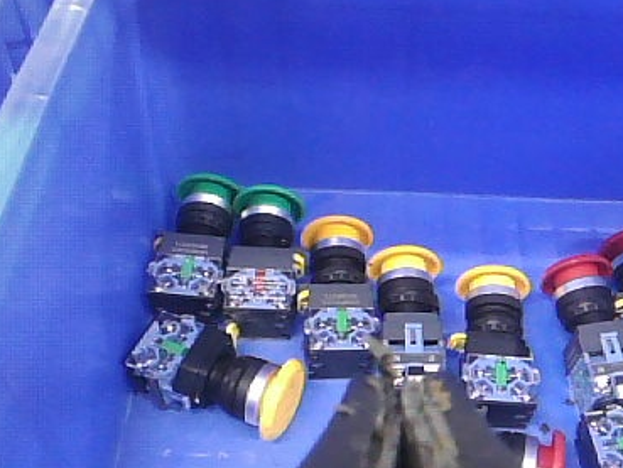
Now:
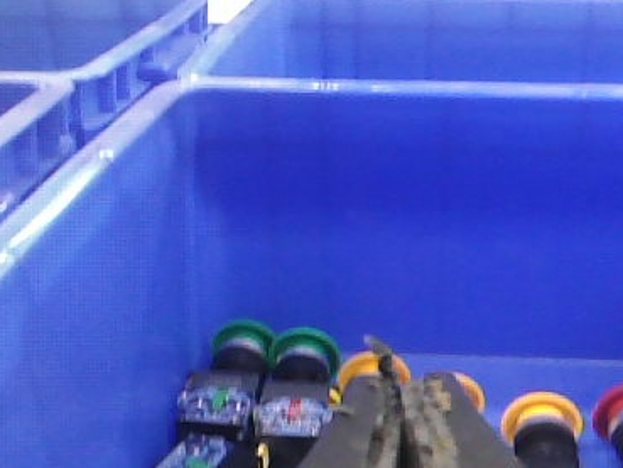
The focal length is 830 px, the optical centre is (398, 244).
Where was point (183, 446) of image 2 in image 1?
[156, 325]
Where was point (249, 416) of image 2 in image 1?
[217, 287]
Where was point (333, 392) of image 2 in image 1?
[297, 255]
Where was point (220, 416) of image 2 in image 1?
[189, 287]
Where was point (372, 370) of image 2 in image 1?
[334, 232]
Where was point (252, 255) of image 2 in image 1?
[210, 105]
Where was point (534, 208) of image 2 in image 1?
[505, 68]
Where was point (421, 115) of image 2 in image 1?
out of view
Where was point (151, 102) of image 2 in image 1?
out of view
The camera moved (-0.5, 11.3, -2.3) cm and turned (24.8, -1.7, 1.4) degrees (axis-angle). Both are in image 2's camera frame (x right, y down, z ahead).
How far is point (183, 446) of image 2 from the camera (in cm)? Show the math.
Same point in image 1: (156, 325)
Lens distortion: small
Corrected for the turn = (156, 325) rotated by (-24.8, 1.7, -1.4) degrees = (155, 735)
Shift in y = 735 − 446 = 289 px
Pixels from centre = 735 − 244 = 491 px
Depth = (focal length × move down − pixels from centre × move ahead) ÷ shift = (830 × 11.3 − 491 × (-2.3)) ÷ 289 = (9379 − (-1129.3)) ÷ 289 = 10508.3 ÷ 289 = 36.4 cm
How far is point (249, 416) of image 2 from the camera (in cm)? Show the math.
Same point in image 1: (217, 287)
Lens distortion: small
Corrected for the turn = (217, 287) rotated by (-24.8, 1.7, -1.4) degrees = (227, 684)
Shift in y = 684 − 416 = 268 px
Pixels from centre = 684 − 244 = 440 px
Depth = (focal length × move down − pixels from centre × move ahead) ÷ shift = (830 × 11.3 − 440 × (-2.3)) ÷ 268 = (9379 − (-1012)) ÷ 268 = 10391 ÷ 268 = 38.8 cm
